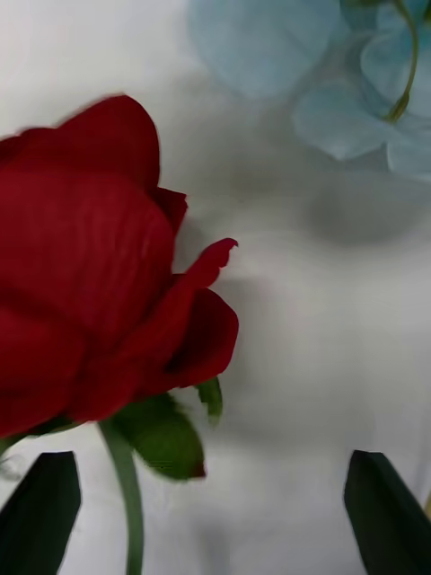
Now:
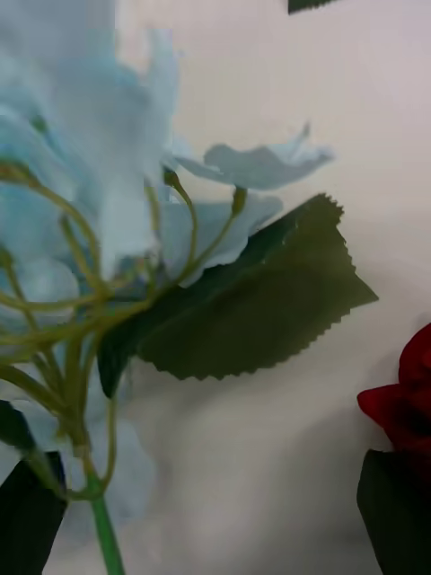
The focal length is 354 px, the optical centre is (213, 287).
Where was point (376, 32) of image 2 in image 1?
out of view
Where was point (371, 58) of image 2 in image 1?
out of view
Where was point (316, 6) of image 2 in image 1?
out of view
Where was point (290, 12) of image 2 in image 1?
out of view
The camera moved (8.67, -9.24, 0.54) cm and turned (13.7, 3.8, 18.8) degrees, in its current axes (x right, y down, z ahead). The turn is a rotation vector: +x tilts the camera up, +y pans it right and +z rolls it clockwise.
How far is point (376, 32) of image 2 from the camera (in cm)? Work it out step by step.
Match in image 1: out of view, so can't triangulate
Depth by eye ≈ 16.6 cm
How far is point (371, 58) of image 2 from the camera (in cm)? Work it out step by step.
Match in image 1: out of view, so can't triangulate
Depth by eye ≈ 16.3 cm
